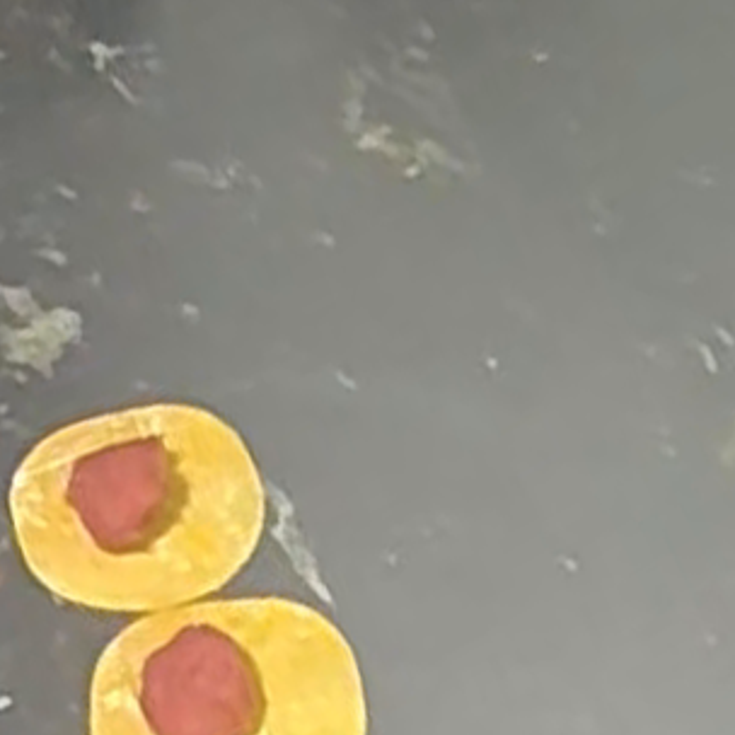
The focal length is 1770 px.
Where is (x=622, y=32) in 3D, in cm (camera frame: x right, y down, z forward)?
(10.7, -14.1, 74.4)

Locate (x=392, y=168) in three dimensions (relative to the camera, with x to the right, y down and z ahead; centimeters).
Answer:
(1.0, -7.9, 69.4)

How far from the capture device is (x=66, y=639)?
1.834 feet

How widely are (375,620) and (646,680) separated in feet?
0.282

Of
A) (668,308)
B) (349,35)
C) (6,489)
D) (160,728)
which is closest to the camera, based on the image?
(160,728)

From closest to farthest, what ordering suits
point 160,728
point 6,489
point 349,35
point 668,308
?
1. point 160,728
2. point 6,489
3. point 668,308
4. point 349,35

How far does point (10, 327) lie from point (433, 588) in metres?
0.181

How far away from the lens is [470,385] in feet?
2.048

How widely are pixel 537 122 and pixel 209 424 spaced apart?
0.638ft

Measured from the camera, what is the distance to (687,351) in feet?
2.096

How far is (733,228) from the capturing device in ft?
2.212

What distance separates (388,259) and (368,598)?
138 mm

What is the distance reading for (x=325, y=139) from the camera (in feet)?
2.263

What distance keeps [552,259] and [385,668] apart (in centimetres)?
17.5

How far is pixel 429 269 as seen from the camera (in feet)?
2.139

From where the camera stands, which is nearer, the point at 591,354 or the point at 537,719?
the point at 537,719

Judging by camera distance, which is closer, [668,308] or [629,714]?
[629,714]

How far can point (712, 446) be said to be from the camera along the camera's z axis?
618mm

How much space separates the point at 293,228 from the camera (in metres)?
0.658

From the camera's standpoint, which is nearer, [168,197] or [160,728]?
[160,728]

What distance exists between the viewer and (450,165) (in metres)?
0.691

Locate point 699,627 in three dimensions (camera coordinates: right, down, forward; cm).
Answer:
(10.5, 8.2, 57.4)

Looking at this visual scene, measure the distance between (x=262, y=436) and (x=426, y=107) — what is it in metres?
0.176
